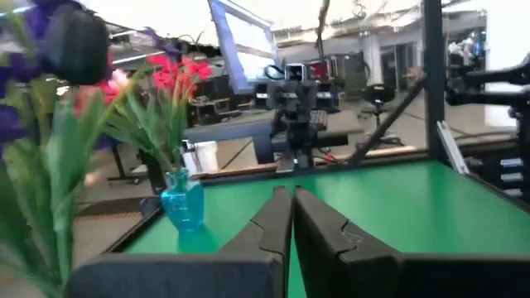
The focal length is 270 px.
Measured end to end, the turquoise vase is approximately 132 mm.
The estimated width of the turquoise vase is 85 mm.
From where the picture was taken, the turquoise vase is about 527 mm away.
